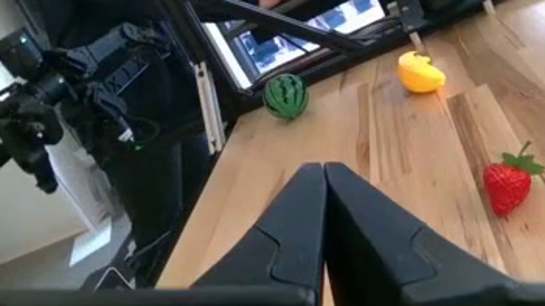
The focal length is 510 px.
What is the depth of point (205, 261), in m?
0.482
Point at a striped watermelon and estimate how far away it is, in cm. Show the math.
Pixel: (286, 90)
Opposite edges: (264, 97), (308, 97)
Apparent size = 308 − 264 = 44 px
Real size ≈ 5.9 cm
Depth = focal length × real size ÷ apparent size = 510 × 5.9 ÷ 44 = 68.4 cm
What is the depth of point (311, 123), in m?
0.653
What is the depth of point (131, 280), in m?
0.468
